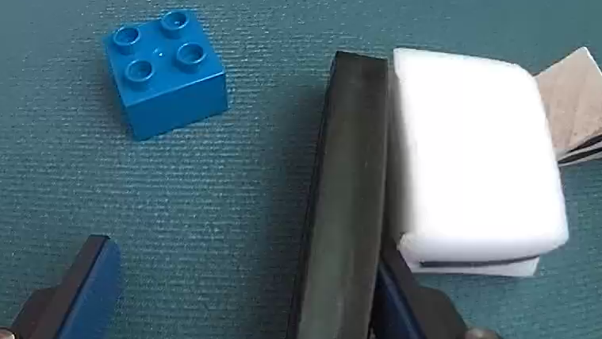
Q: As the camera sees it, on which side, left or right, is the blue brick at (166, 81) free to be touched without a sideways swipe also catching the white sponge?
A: left
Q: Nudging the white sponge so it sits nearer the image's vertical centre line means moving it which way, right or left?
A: left
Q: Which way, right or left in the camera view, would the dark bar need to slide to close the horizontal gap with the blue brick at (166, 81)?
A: left
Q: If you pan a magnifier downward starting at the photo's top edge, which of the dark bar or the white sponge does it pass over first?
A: the white sponge
